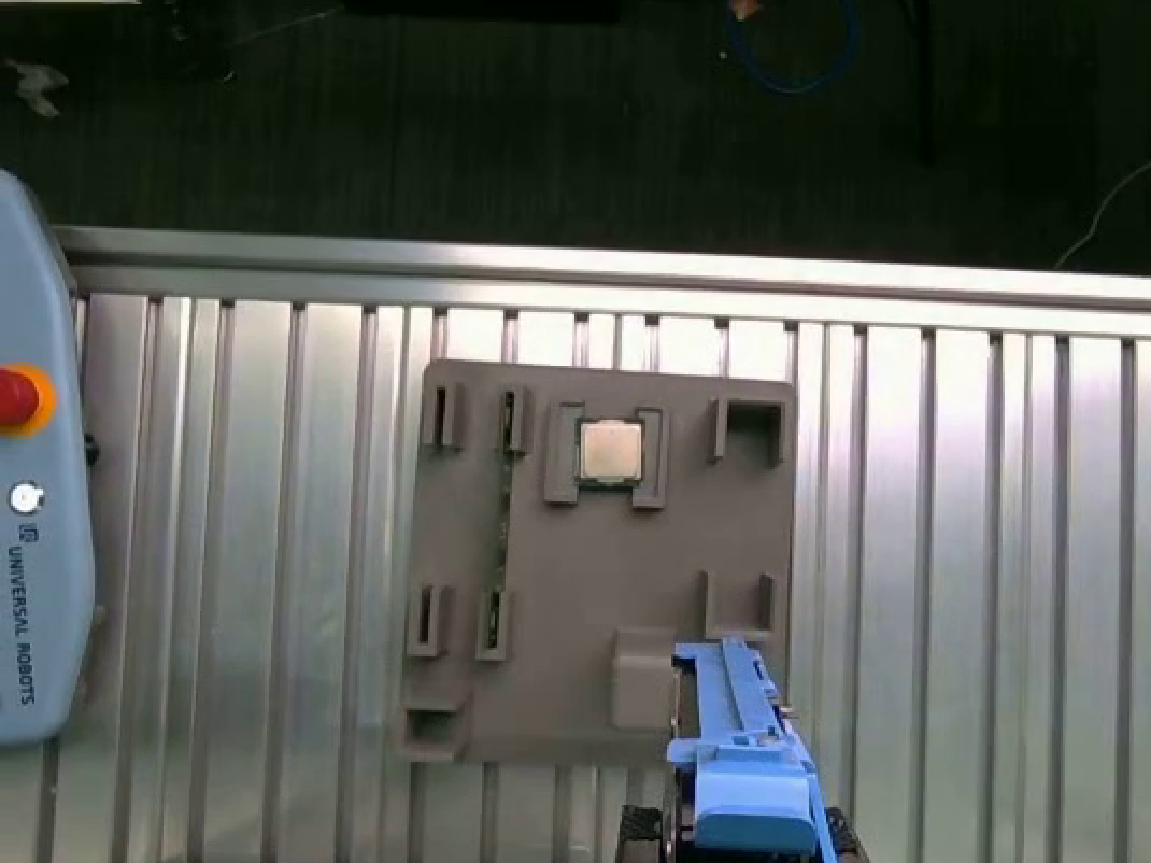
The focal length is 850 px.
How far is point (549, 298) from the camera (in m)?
0.48
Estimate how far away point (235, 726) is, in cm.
46.0
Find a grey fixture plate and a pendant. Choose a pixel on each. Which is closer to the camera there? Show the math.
Grey fixture plate: at (605, 558), depth ≈ 46.4 cm
Pendant: at (33, 536), depth ≈ 42.1 cm
Comparison: 42.1 < 46.4
Closer to the camera: pendant
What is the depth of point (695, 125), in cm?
130.2
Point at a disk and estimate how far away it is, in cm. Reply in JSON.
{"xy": [743, 780], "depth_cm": 12.6}
